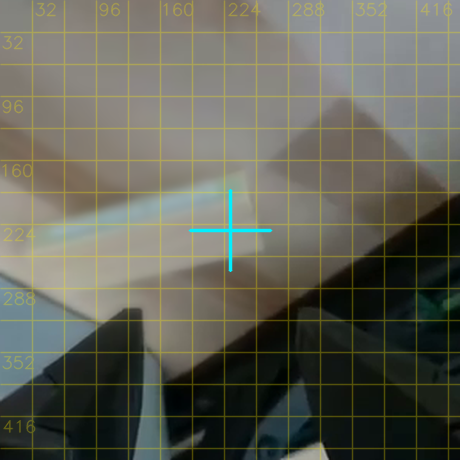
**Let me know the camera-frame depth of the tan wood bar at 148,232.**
Approx. 161 mm.

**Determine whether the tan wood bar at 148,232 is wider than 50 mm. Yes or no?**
No.

